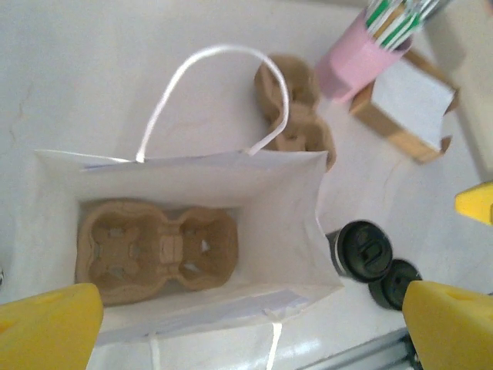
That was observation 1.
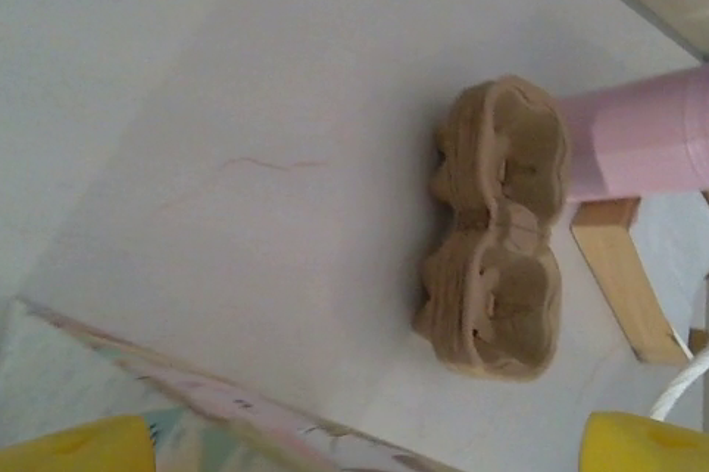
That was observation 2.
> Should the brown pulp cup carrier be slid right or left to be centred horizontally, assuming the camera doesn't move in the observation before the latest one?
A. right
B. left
A
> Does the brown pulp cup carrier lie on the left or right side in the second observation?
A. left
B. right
B
